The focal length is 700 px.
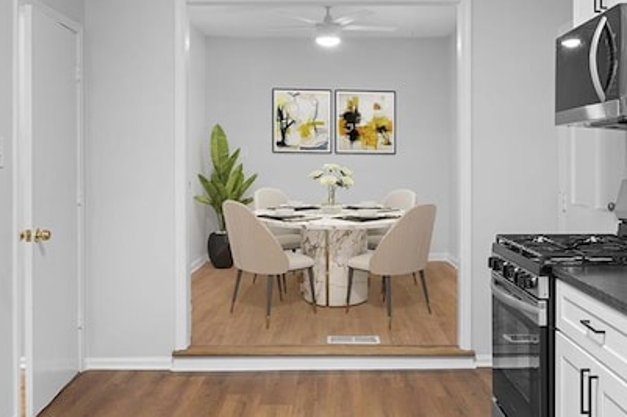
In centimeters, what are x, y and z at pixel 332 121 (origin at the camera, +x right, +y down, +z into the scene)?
(21, -98, 786)

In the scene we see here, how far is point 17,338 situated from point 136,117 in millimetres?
1413

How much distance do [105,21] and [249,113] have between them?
150 inches

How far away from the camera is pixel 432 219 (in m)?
4.94

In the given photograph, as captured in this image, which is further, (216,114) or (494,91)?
(216,114)

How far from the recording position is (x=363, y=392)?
3.75 metres

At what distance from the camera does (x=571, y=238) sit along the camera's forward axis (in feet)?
9.67

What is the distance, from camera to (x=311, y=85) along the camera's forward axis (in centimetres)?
783

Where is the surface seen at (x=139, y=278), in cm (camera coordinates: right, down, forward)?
(-101, 41, 417)

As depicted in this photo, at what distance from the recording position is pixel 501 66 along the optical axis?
13.2ft

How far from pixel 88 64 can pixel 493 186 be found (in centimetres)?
246

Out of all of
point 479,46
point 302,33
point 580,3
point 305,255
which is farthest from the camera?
point 302,33

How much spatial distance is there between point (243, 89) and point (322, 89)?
2.92ft

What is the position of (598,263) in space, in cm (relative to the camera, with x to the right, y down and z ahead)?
(93, 18, 228)

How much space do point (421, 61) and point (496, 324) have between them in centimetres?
532

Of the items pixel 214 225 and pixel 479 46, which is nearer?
pixel 479 46

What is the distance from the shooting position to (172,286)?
13.7ft

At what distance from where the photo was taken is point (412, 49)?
7.75m

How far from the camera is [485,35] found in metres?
4.03

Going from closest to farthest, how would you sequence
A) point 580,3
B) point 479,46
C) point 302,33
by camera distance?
1. point 580,3
2. point 479,46
3. point 302,33

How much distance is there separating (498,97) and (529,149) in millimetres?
355

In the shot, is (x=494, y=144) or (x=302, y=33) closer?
(x=494, y=144)

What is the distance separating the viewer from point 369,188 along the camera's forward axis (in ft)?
25.8
